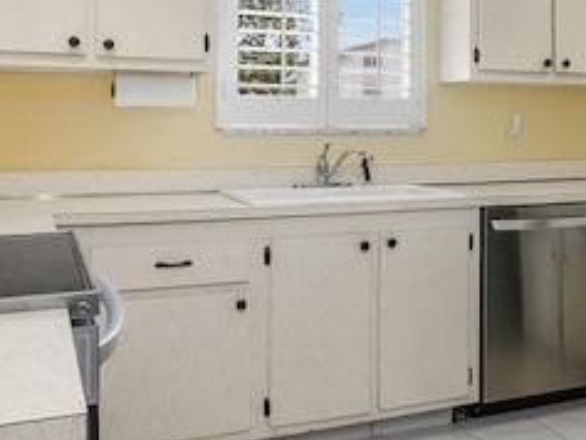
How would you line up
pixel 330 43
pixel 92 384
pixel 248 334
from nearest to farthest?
1. pixel 92 384
2. pixel 248 334
3. pixel 330 43

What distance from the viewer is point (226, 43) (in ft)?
11.4

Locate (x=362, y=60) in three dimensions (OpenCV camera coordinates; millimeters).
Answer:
(318, -724, 3656)

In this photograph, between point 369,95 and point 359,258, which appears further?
point 369,95

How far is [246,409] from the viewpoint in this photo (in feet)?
10.0

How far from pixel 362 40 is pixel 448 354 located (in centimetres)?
143

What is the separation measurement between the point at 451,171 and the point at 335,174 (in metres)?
0.60

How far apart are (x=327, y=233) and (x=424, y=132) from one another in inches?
37.9

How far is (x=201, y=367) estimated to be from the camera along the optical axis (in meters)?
2.99

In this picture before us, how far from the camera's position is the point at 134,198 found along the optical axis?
3.27 meters

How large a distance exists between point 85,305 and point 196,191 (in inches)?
77.0

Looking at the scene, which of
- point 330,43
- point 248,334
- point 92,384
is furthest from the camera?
point 330,43

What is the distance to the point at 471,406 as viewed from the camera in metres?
3.37

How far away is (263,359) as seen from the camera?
3.06m

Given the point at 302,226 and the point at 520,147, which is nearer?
the point at 302,226

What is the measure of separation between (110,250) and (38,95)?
0.84 m

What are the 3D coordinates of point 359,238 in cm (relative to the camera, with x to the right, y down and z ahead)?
(26, 7, 312)

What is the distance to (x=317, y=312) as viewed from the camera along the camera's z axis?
3.10 meters

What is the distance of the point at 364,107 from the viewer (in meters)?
3.68

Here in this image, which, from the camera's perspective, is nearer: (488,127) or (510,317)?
(510,317)

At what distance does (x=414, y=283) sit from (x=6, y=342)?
210 centimetres

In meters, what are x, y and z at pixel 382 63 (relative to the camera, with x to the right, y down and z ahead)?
(0.41, -0.72, 3.69)

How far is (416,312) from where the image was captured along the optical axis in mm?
3214
